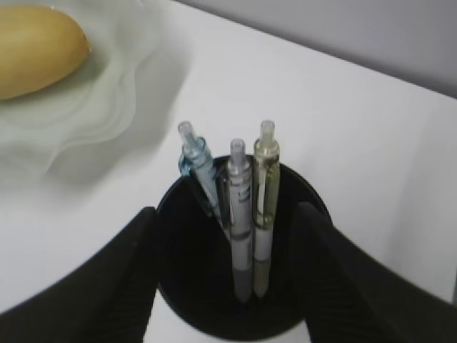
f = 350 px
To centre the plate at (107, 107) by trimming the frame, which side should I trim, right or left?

Right.

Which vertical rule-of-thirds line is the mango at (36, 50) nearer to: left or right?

Left.

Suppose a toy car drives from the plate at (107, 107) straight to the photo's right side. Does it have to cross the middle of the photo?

Yes.

